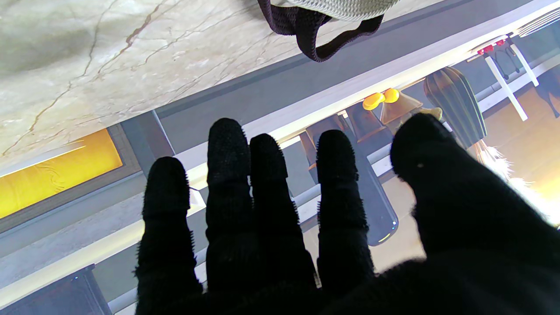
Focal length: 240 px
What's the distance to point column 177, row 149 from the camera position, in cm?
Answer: Somewhere near 39.9 cm.
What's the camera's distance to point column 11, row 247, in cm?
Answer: Looks like 32.0 cm.
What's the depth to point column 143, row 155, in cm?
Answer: The depth is 38.5 cm.
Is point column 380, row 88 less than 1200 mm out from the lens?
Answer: yep
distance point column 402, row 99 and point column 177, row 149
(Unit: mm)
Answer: approx 467 mm
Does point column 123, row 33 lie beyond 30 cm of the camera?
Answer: nope
